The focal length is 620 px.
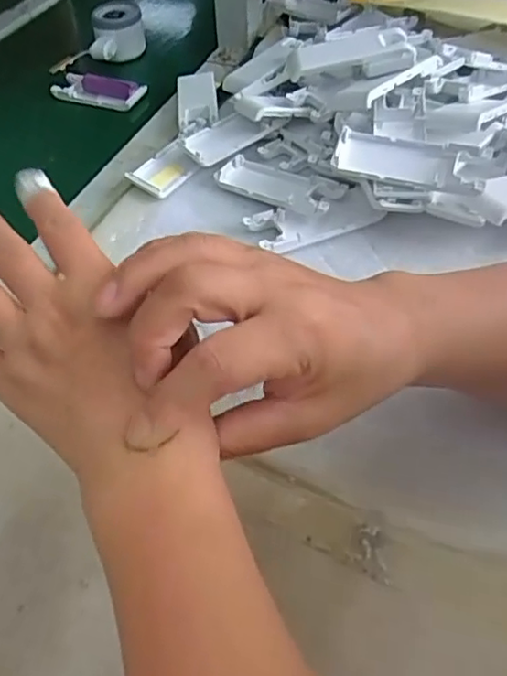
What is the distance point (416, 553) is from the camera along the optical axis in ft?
1.149

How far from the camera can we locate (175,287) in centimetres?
22.5

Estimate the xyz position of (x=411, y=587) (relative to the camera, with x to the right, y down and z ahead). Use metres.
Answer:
(0.073, 0.116, 0.342)

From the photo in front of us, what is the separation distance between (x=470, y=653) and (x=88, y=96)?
1.866 feet

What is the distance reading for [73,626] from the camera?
0.320 m

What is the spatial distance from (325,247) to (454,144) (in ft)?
0.380

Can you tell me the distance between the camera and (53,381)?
24.7 centimetres

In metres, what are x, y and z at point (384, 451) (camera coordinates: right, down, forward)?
(0.070, 0.059, 0.378)

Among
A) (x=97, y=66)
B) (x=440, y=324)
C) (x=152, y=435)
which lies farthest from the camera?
(x=97, y=66)

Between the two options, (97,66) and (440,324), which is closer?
(440,324)

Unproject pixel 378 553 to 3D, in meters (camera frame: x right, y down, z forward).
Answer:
(0.059, 0.104, 0.350)

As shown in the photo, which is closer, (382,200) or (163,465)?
(163,465)

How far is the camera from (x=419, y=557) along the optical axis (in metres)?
0.349

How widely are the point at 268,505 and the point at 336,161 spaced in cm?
24.9

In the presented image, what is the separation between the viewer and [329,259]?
47.1 cm

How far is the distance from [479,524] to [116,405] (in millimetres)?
211

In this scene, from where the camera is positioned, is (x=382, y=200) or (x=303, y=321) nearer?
(x=303, y=321)

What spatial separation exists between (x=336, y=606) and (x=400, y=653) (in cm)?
3.2

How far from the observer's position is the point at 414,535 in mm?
355

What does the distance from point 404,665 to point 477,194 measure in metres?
0.288

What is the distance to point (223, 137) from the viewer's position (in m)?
0.536

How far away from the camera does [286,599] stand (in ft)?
1.100

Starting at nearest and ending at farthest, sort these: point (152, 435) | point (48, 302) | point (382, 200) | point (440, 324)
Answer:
point (152, 435) → point (48, 302) → point (440, 324) → point (382, 200)
